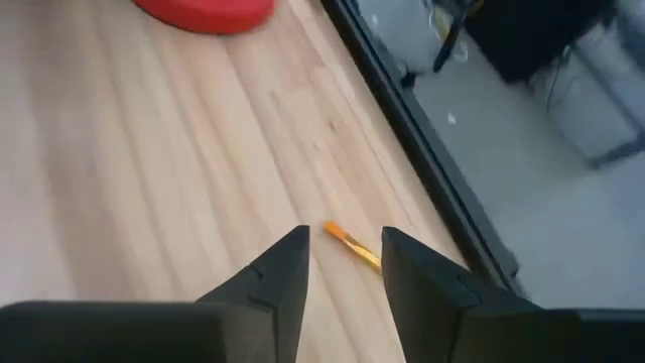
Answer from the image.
Q1. In the direction the fingers point, how far is the orange-bristled brush ahead of the jaws? Round it. Say it as you would aloud.
A1. twelve centimetres

Q2. I need to point straight at the orange-bristled brush. How much left/right, how much up/down? Round it. Say it as you would aloud.
A2. two centimetres right; eight centimetres down

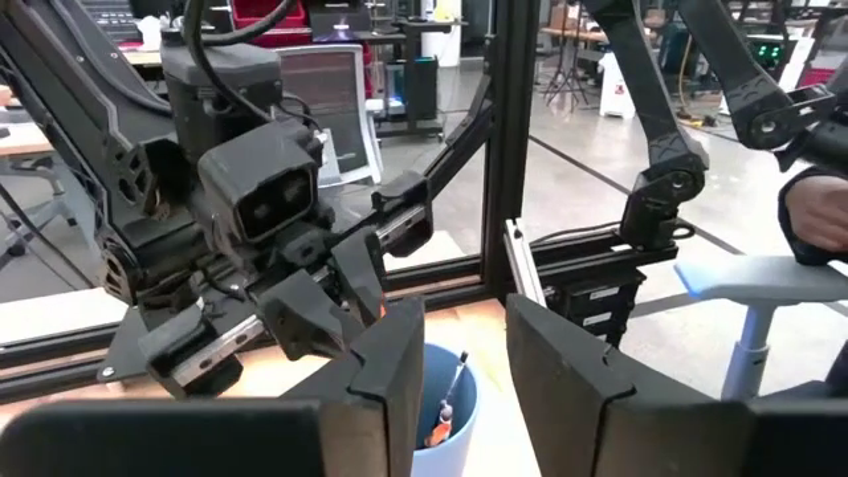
Q3. In the direction the fingers point, how far is the blue cup ahead of the jaws? Round it. Say it as you would aloud.
A3. fifteen centimetres

Q4. I need to point straight at the blue cup. How much left/right, how much up/down? Round it. Say it as you would aloud.
A4. zero centimetres left; twelve centimetres down

